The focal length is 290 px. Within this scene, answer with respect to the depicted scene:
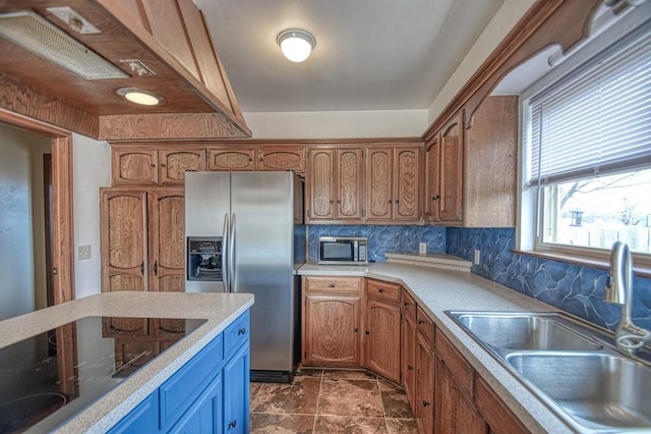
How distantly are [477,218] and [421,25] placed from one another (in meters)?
1.24

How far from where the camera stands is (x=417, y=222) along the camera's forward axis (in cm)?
281

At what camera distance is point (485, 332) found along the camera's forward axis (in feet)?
4.34

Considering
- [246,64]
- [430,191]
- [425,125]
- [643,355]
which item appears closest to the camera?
[643,355]

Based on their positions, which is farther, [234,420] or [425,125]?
[425,125]

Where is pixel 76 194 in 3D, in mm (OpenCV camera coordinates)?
(-2121, -195, 2445)

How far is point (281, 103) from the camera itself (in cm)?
293

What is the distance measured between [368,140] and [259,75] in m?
1.14

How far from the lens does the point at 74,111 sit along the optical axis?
4.46 ft

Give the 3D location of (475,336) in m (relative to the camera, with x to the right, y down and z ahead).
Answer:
(0.58, 0.46, 1.10)

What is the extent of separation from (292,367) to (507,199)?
2.07m

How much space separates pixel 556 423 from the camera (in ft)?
2.13

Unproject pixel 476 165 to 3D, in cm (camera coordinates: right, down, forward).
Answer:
(97, -33, 184)

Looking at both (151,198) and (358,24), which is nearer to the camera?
(358,24)

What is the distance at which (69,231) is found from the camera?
7.72 ft

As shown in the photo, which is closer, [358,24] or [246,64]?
[358,24]

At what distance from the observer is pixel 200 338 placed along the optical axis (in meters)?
1.07

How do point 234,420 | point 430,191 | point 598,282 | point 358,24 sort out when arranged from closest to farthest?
1. point 598,282
2. point 234,420
3. point 358,24
4. point 430,191

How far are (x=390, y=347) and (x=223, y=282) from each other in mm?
1449

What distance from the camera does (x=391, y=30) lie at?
70.3 inches

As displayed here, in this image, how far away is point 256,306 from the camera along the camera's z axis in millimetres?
2400

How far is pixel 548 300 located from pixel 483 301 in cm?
30

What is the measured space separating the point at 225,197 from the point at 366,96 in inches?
63.5
